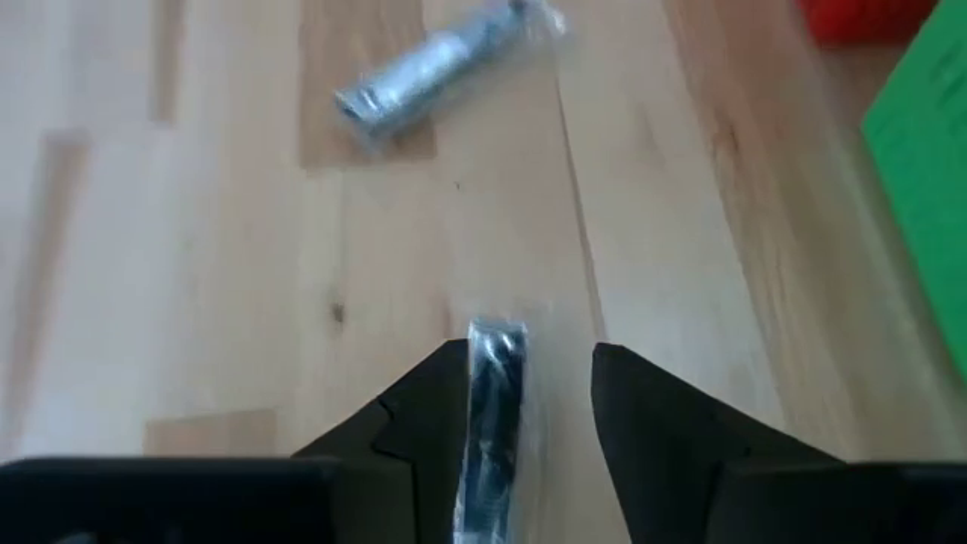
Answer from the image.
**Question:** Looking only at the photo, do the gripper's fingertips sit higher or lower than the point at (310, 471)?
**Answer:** Higher.

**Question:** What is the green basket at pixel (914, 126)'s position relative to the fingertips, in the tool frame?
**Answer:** 10.6 cm to the right, 4.7 cm up, 4.2 cm forward.

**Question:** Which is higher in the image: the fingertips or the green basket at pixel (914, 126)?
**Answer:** The green basket at pixel (914, 126).

